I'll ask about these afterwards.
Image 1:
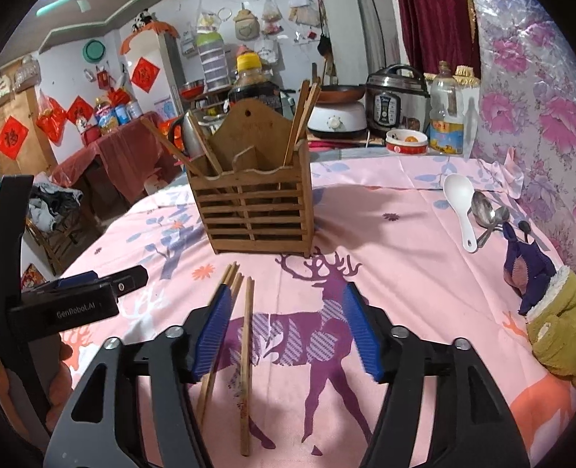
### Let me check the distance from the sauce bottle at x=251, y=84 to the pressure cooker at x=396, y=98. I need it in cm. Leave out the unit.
60.1

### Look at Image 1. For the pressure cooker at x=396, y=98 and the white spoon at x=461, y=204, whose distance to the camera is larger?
pressure cooker

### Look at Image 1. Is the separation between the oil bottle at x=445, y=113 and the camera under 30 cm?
nope

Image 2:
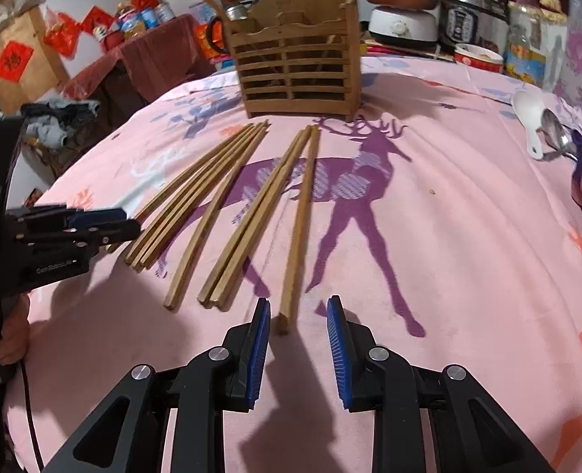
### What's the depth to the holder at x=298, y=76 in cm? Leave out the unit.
24.9

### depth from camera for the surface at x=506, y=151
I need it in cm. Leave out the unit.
18.7

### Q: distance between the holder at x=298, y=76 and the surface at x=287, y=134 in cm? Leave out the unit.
7.3

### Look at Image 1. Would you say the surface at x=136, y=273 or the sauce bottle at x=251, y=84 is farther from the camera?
sauce bottle at x=251, y=84

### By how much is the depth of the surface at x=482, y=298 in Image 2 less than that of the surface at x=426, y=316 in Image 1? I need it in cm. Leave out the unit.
6.5

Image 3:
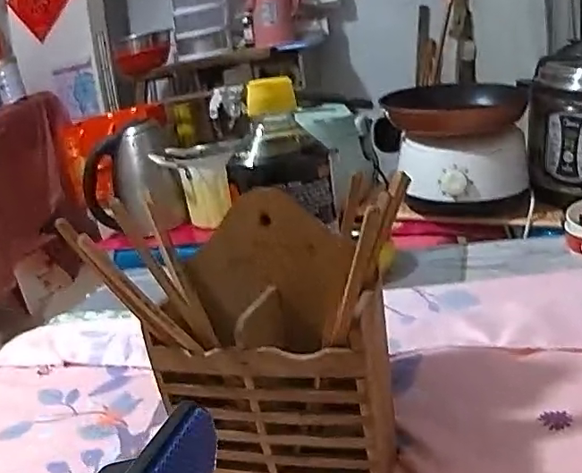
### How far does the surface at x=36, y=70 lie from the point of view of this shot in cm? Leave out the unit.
236.0

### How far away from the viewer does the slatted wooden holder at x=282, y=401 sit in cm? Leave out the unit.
32.1

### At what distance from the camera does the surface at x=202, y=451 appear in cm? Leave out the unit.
10.8

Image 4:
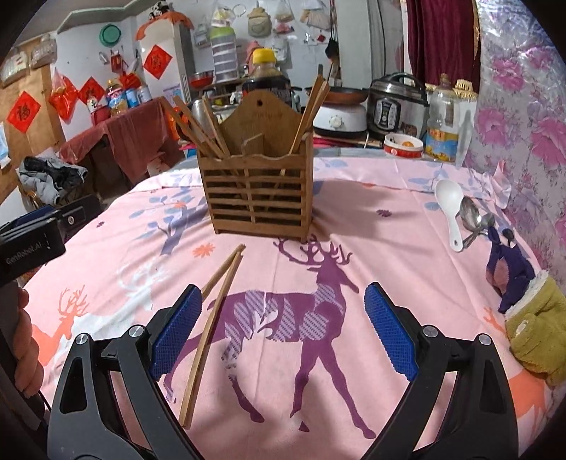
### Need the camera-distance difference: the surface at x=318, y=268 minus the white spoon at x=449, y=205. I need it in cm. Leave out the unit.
-7.2

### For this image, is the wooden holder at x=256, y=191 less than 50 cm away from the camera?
yep

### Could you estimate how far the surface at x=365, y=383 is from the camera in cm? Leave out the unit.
13.0

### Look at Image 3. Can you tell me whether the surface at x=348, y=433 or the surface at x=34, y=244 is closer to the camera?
surface at x=348, y=433

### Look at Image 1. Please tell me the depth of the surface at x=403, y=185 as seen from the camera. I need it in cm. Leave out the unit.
39.2

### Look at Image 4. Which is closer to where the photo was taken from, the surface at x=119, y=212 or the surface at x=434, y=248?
surface at x=434, y=248

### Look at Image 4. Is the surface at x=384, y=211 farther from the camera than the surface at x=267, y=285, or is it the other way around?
surface at x=384, y=211

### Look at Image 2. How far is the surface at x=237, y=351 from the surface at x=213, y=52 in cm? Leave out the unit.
220.5

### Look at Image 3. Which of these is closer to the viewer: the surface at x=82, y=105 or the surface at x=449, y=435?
surface at x=449, y=435

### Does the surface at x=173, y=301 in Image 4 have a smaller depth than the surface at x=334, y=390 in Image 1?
nope

